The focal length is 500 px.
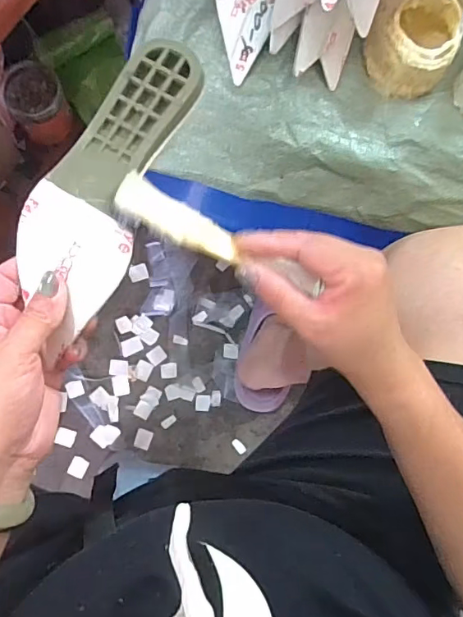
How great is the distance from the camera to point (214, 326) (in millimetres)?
864

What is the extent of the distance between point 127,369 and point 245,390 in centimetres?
20.0

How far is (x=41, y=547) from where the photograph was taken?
0.378m

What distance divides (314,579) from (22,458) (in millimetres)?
187

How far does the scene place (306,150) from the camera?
19.85 inches

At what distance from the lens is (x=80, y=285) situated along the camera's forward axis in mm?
315

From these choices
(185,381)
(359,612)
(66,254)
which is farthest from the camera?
(185,381)

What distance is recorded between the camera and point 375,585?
1.026 ft

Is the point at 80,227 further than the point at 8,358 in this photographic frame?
Yes

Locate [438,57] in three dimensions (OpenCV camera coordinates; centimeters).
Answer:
(19.8, -24.1, 48.1)

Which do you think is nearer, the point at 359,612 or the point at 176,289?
the point at 359,612

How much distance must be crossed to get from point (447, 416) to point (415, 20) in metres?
0.400

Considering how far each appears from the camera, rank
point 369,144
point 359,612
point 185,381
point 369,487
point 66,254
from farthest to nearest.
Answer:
point 185,381, point 369,144, point 369,487, point 66,254, point 359,612

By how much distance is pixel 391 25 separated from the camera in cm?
47.8

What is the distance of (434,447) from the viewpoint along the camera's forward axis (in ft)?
1.052

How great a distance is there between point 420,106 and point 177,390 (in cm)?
55.6

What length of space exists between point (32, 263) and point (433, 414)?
0.899 feet

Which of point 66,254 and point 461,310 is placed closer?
point 66,254

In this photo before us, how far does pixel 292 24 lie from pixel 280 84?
5.3cm

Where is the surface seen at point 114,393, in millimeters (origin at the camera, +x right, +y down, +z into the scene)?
(-196, 142, 831)

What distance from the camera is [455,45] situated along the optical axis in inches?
18.97

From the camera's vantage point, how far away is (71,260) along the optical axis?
313 millimetres

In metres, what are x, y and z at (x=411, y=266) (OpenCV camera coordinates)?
(0.160, -0.037, 0.443)
